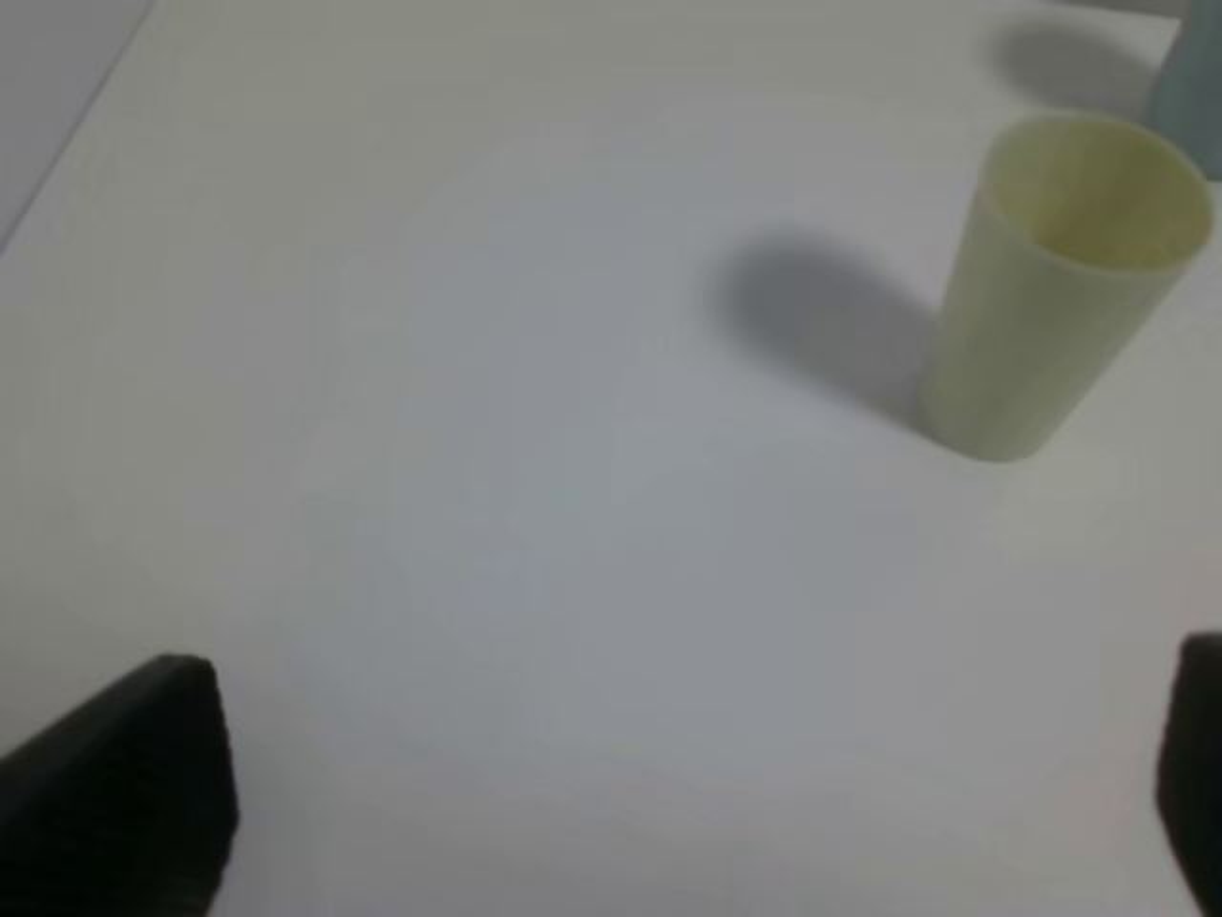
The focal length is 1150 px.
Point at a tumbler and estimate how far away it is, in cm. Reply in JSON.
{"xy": [1054, 285], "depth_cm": 30.8}
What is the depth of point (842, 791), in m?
0.314
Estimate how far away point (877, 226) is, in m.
0.463
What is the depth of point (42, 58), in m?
0.462
